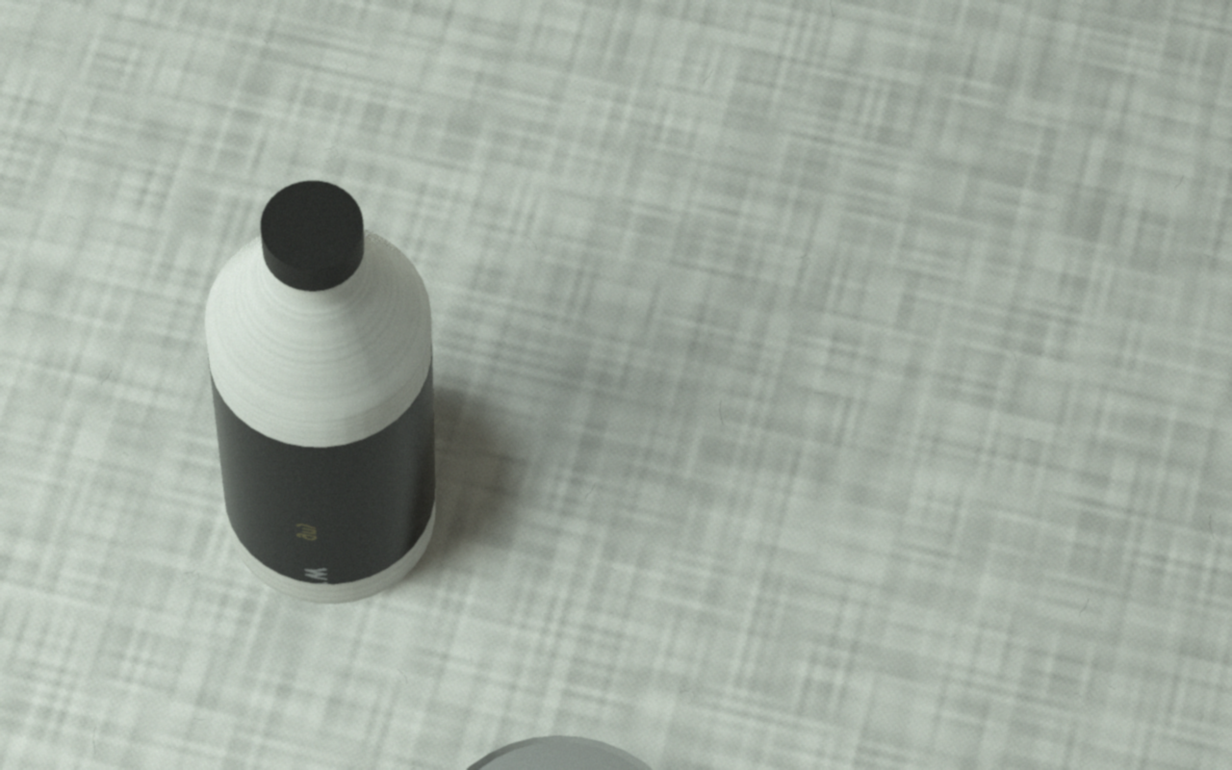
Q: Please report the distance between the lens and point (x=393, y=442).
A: 139cm
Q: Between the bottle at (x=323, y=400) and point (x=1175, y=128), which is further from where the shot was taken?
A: point (x=1175, y=128)
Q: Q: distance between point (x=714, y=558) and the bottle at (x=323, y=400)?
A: 18cm
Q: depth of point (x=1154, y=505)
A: 150cm
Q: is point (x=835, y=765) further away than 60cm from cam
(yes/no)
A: yes
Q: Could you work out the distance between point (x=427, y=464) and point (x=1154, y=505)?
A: 24cm
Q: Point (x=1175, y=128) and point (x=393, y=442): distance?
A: 33cm
